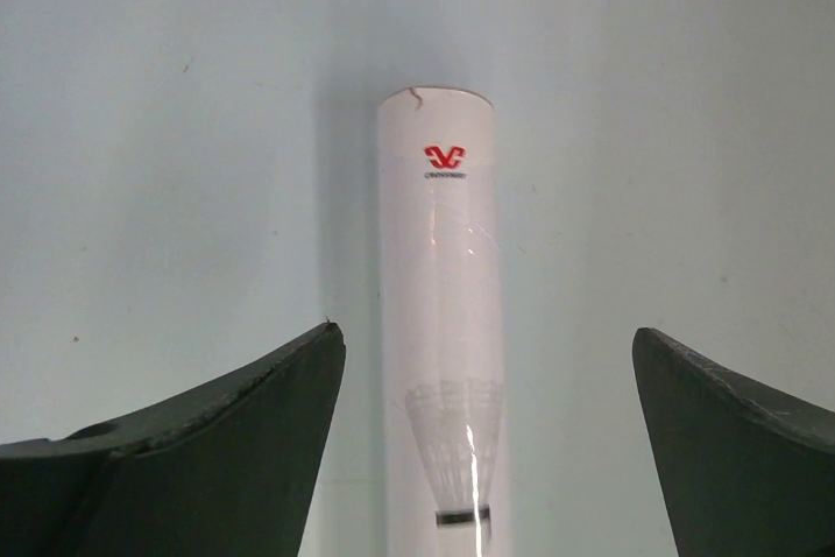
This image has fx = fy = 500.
> With y growing downward, would a filter keeping objects whose y is greater than the y of the long white tube keep the white shuttlecock?
[A] no
[B] yes
[B]
> Suppose the image is rotated 180 degrees. Which of the long white tube or the white shuttlecock would end up nearer the bottom edge?
[A] the white shuttlecock
[B] the long white tube
[B]
